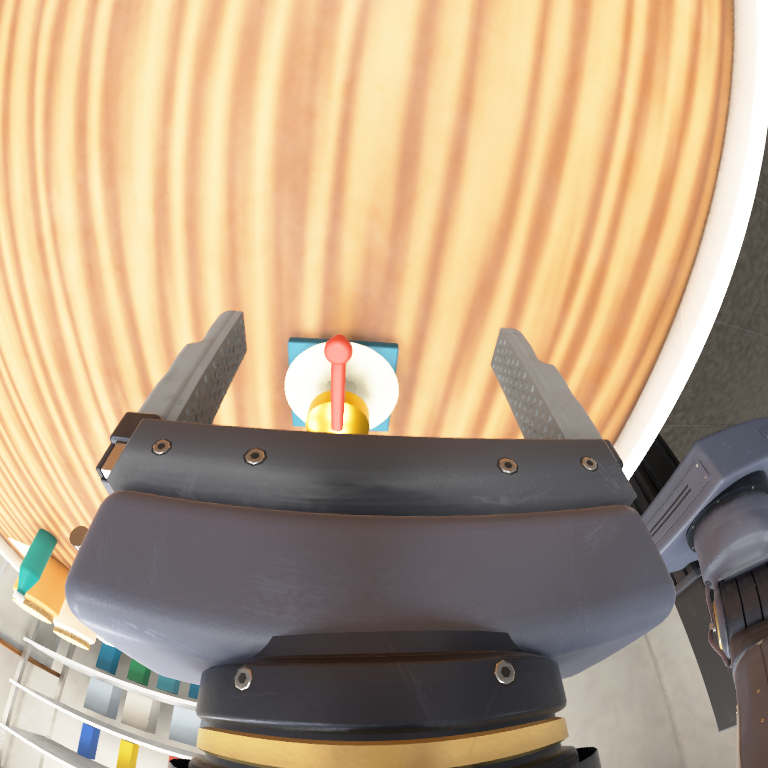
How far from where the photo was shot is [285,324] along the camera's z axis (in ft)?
1.203

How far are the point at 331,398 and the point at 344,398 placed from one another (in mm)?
11

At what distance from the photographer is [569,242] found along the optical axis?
0.322m

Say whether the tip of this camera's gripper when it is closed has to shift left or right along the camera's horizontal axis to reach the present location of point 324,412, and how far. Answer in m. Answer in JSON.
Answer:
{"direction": "left", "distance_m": 0.048}

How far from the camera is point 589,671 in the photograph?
3.357 m

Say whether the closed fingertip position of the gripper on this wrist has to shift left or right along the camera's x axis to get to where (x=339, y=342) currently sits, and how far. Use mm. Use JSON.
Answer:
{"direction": "left", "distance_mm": 28}

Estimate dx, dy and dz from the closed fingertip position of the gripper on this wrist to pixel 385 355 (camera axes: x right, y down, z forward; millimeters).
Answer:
(7, -8, 214)

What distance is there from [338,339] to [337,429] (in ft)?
0.318

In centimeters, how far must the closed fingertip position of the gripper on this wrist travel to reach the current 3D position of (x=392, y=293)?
20.1

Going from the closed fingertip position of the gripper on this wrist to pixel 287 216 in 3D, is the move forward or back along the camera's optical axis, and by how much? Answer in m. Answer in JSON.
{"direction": "forward", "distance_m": 0.143}

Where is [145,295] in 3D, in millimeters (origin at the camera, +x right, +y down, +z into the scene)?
(-249, -92, 338)

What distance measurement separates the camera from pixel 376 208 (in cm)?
30.6

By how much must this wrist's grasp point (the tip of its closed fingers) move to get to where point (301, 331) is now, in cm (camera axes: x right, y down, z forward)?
(-7.7, -3.2, 20.9)

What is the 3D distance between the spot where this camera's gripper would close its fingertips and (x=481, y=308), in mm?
230

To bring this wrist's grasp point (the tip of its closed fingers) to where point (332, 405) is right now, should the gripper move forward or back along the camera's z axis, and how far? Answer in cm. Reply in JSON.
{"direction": "forward", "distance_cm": 16.5}

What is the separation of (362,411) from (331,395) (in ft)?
0.117

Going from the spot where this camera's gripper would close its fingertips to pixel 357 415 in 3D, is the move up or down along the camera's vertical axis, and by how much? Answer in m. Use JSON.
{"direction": "down", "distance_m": 0.048}

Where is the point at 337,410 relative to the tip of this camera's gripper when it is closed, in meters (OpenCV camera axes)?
(-0.035, 0.043, 0.168)

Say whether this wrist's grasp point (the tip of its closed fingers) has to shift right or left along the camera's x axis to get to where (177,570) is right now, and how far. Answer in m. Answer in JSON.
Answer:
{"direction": "left", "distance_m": 0.026}

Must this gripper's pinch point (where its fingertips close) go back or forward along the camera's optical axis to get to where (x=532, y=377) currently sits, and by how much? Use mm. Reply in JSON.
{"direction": "back", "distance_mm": 34}
